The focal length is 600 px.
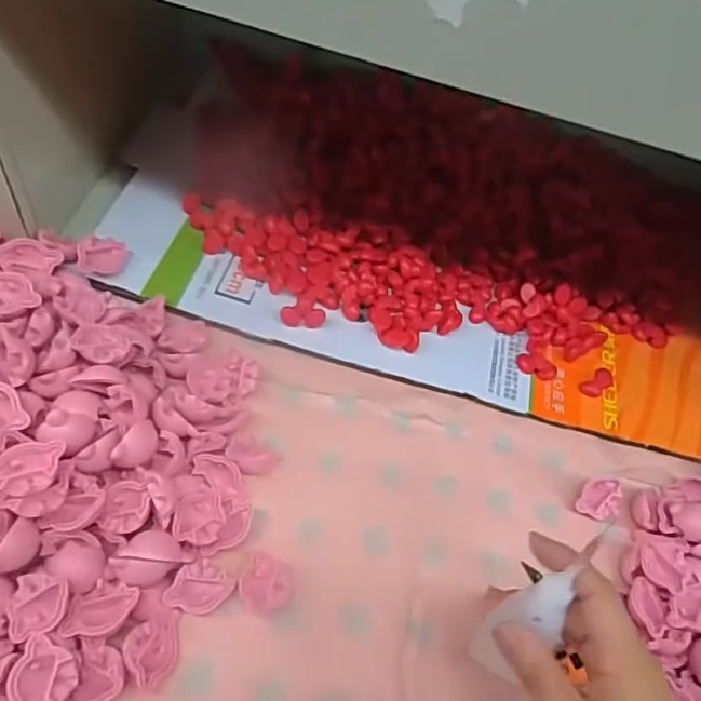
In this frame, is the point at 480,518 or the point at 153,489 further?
the point at 480,518

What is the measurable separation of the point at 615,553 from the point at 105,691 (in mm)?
314

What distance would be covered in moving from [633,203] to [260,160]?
1.123 ft

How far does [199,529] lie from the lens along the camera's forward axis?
1.116ft

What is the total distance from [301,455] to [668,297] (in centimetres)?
33.3

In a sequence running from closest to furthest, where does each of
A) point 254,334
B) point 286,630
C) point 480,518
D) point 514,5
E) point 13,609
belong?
point 514,5
point 13,609
point 286,630
point 480,518
point 254,334

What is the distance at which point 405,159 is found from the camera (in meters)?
0.531

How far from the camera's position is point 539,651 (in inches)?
10.62

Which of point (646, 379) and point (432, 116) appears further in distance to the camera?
point (432, 116)

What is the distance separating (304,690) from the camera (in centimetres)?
32.2

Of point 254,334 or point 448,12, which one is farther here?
point 254,334

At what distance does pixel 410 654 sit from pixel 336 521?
8.9 cm

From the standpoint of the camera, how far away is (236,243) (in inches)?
18.44

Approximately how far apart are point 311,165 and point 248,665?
37.2cm

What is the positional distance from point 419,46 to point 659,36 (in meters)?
0.098

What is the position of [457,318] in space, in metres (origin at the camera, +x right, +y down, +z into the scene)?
(0.083, -0.023, 0.456)

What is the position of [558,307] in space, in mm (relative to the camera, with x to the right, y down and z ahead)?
(165, -33, 466)

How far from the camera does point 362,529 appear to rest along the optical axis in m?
0.372

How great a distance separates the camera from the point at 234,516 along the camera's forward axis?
0.358m

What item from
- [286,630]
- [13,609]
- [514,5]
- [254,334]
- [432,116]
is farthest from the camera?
[432,116]

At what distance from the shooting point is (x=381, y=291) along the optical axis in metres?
0.462

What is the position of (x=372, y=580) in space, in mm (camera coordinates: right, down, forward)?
(14, 141, 357)

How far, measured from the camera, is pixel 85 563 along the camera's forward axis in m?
0.317
